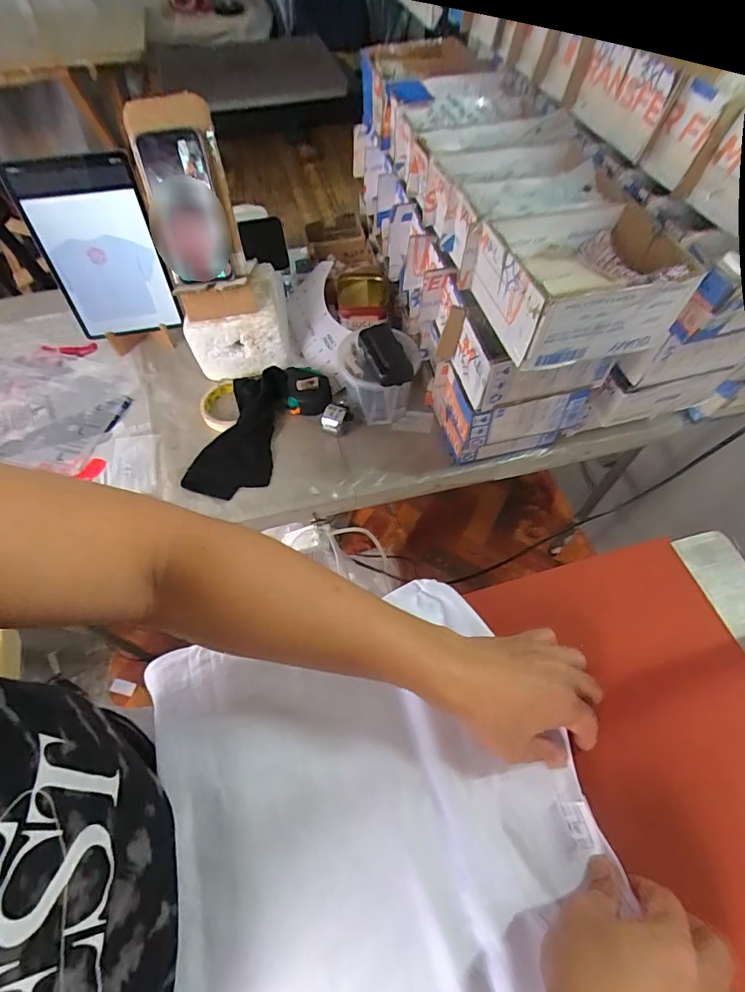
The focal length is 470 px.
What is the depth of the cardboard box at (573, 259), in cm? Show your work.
Opposite edges: (470, 275), (702, 275)
True size ≈ 21.9 cm
Size in pixels = 702 - 470 = 232 px
Depth = focal length × true size / size in pixels = 470 × 21.9 / 232 = 44.4 cm
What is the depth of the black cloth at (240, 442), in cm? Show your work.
Opposite edges: (283, 369), (213, 498)
True size ≈ 21.9 cm
Size in pixels = √((283 - 213)² + (498 - 369)²) = 147 px
Depth = focal length × true size / size in pixels = 470 × 21.9 / 147 = 70.0 cm
